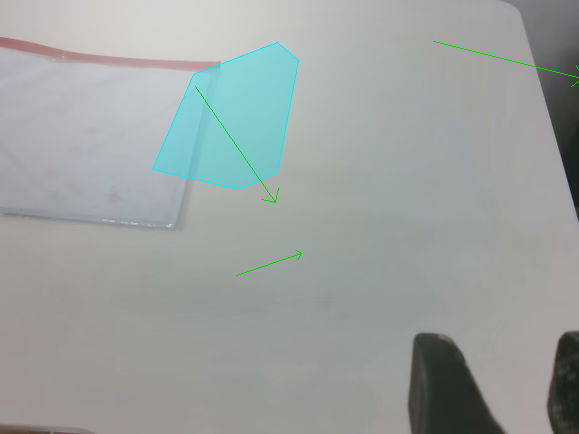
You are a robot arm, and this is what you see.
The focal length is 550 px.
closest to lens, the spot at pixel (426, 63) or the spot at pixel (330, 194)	The spot at pixel (330, 194)
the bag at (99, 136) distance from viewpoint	59.6 cm
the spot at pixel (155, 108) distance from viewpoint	61.7 cm
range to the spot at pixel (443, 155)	58.8 cm
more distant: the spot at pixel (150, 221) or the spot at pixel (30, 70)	The spot at pixel (30, 70)
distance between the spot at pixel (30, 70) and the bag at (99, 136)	13.6 cm
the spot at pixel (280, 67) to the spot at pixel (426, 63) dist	17.4 cm
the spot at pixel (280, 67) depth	65.5 cm
